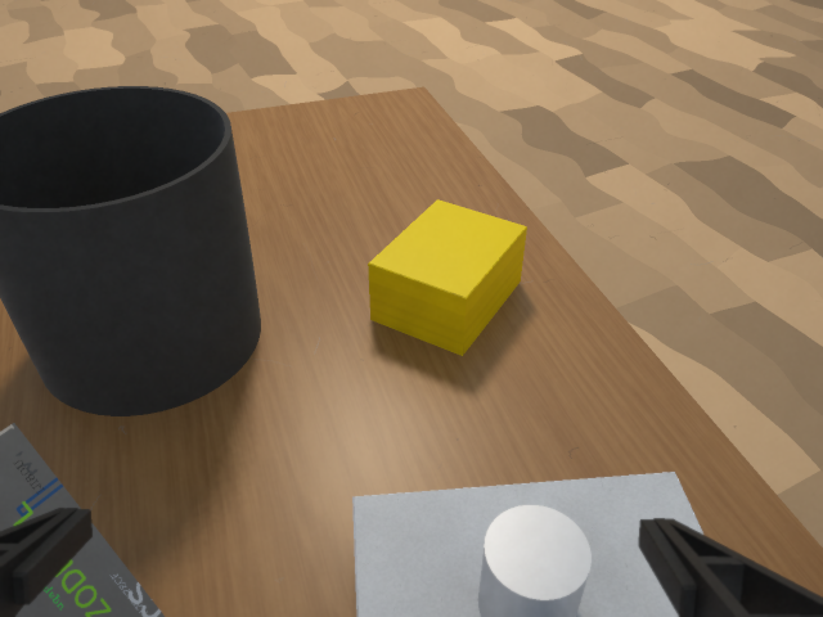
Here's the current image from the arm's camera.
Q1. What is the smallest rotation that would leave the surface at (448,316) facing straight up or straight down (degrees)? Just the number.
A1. 90

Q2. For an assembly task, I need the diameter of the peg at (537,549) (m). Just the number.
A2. 0.023

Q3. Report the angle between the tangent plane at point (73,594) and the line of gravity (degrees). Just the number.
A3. 35

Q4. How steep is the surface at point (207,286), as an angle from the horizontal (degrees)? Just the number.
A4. 89

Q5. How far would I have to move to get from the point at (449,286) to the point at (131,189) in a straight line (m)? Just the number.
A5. 0.129

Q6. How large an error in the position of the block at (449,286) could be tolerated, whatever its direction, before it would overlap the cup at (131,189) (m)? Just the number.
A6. 0.041

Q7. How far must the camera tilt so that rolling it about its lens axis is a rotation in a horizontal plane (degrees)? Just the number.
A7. 50

